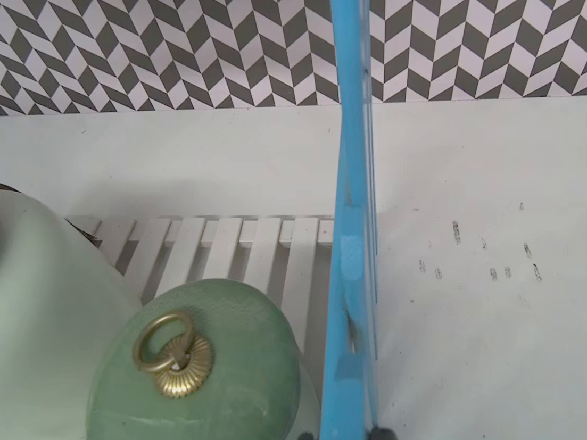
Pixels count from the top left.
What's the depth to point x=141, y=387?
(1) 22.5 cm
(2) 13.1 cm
2
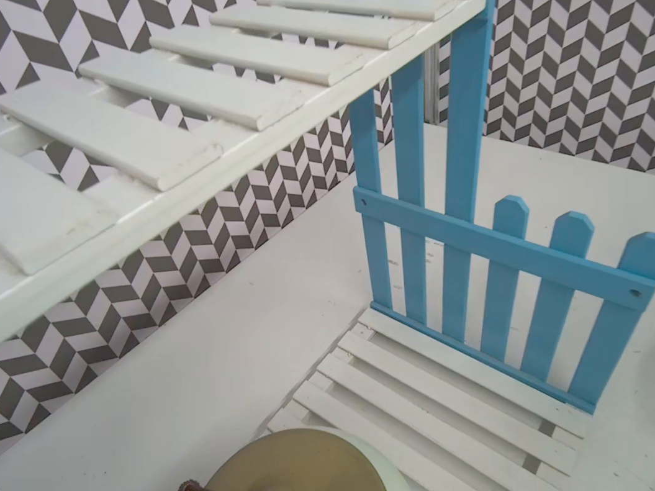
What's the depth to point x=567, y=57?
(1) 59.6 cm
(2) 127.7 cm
1
